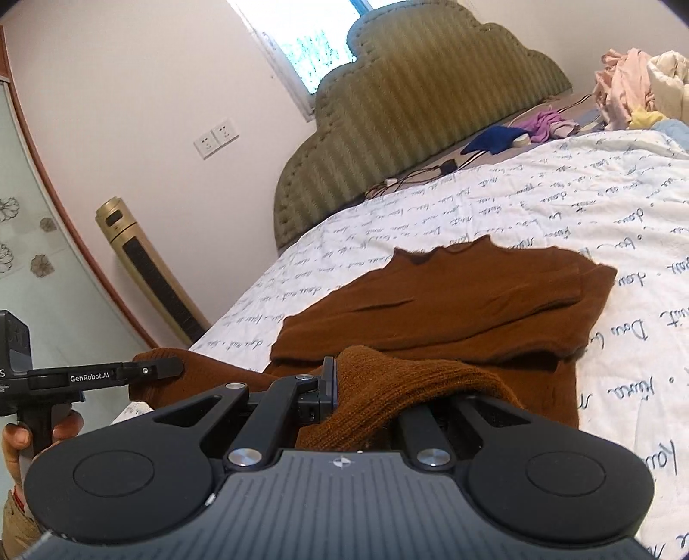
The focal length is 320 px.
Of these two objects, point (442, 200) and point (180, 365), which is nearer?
point (180, 365)

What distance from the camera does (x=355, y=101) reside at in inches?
46.90

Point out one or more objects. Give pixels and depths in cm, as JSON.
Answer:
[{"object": "gold tower fan", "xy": [147, 267], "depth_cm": 99.4}]

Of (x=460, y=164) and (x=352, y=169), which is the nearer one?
(x=460, y=164)

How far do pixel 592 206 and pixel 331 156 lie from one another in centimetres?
106.2

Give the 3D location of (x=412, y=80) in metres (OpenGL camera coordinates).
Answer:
(0.330, 0.944, -1.214)

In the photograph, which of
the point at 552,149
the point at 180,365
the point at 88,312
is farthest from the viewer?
the point at 88,312

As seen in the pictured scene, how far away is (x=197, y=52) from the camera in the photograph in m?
1.001

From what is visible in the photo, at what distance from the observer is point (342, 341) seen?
0.410 meters

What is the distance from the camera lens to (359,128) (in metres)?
1.229

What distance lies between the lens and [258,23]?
104.1 cm

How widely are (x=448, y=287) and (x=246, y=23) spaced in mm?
1430

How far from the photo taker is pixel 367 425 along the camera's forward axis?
0.266ft

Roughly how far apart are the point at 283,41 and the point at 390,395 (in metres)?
1.554

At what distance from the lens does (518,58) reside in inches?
51.18

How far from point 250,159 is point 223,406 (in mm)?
1304

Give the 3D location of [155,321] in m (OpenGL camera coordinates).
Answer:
(-0.838, -0.151, -1.277)

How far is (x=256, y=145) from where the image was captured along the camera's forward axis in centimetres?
119.6
